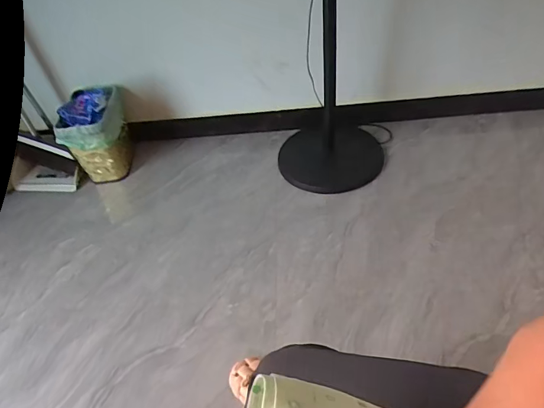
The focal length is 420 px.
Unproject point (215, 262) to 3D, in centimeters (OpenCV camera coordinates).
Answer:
(-17.1, 17.8, 125.9)

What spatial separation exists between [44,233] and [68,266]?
0.698 ft

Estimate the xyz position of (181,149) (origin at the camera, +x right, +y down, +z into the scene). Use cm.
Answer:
(-35.2, -21.4, 162.6)

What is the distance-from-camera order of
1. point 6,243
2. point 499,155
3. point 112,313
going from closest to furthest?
1. point 112,313
2. point 6,243
3. point 499,155

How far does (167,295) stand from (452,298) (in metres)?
0.78

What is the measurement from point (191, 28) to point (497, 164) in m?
1.16

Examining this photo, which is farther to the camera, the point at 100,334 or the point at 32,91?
the point at 32,91

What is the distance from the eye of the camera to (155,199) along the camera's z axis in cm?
146.3

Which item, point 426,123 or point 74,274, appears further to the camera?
point 426,123

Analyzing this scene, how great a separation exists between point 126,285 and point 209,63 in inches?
30.41

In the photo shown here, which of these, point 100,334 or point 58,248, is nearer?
point 100,334

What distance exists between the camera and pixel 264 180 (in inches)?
57.92

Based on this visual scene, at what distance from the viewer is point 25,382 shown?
40.72 inches

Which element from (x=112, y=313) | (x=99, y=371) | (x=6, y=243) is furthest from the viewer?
(x=6, y=243)

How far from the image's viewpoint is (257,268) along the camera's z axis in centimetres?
120.9

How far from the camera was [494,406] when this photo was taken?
0.794ft

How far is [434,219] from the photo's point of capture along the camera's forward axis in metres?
1.25

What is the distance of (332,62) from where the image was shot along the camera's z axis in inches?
45.08

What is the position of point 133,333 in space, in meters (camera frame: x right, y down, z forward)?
(-0.362, 0.340, 1.091)

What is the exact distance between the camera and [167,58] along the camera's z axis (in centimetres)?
145.0

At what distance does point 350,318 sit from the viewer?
1078 mm

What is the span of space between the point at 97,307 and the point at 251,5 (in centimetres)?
91.0

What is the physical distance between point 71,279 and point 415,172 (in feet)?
3.77
